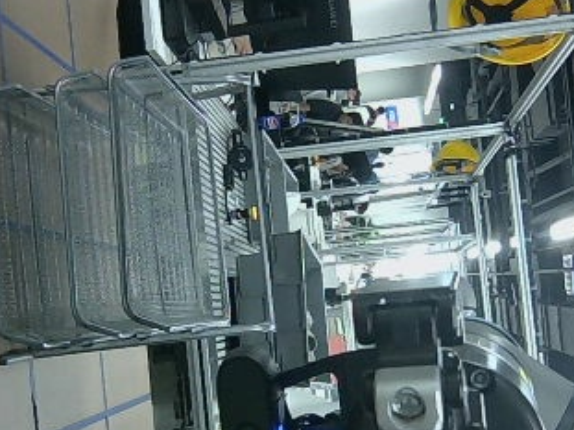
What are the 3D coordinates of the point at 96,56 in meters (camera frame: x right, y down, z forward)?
(-0.291, -0.242, 1.338)

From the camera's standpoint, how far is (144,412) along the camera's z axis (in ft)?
4.424

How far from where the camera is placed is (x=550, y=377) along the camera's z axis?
0.431 m

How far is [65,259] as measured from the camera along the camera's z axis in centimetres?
89.9

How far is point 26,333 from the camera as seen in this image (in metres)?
0.869

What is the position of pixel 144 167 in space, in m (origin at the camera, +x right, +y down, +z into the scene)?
(-0.150, -0.050, 0.911)

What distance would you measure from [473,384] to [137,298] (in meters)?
0.594

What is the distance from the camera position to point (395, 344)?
0.815 ft

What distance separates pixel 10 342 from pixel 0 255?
9.8 cm

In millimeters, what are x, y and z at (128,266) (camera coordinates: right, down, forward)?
(-156, 51, 841)

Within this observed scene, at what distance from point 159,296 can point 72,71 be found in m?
0.444

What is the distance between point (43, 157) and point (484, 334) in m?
0.619

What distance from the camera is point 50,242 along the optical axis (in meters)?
0.902

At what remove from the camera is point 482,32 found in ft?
6.385

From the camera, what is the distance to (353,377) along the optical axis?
304mm

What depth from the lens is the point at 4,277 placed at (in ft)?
2.819

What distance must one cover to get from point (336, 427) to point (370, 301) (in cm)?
7.9
